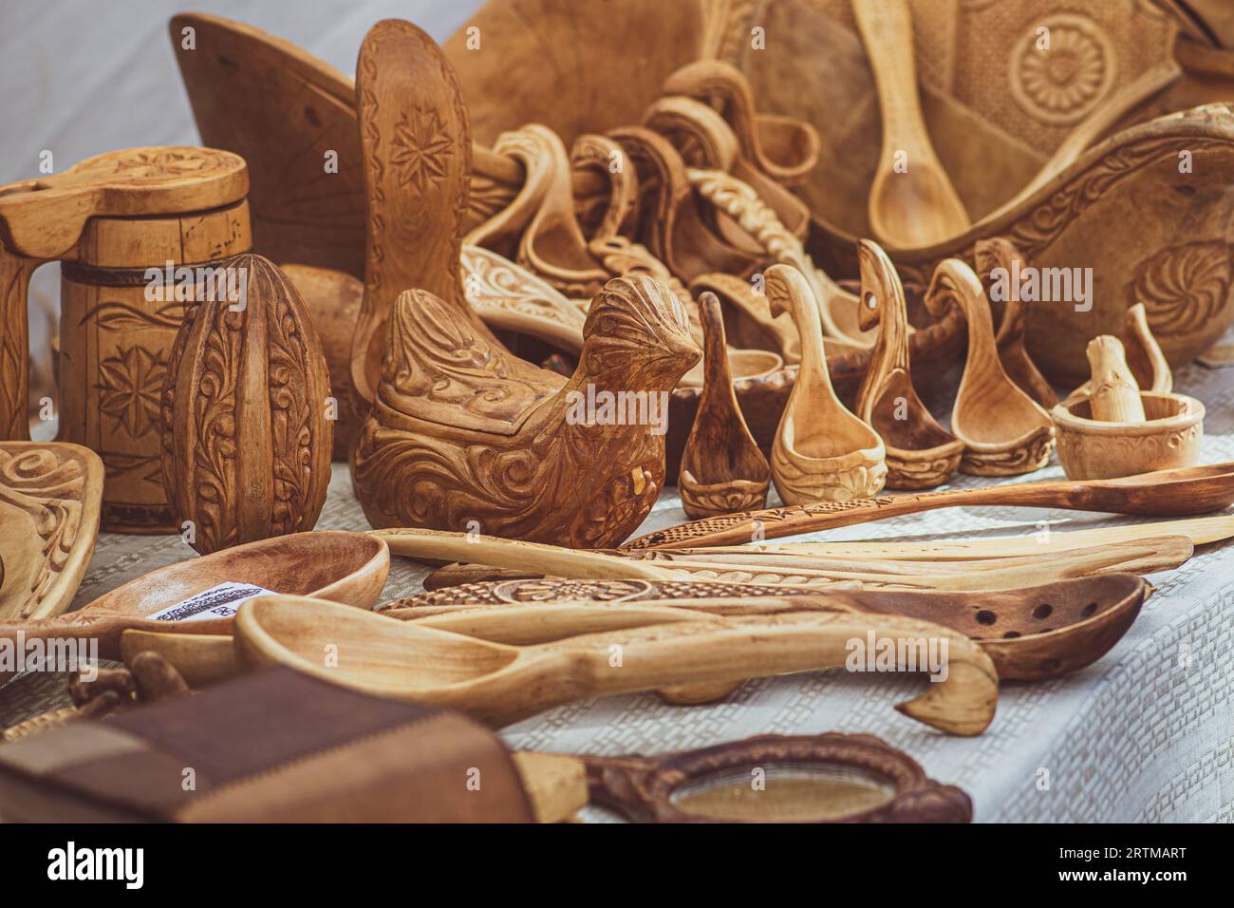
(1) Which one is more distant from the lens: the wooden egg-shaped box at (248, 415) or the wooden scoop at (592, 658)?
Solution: The wooden egg-shaped box.
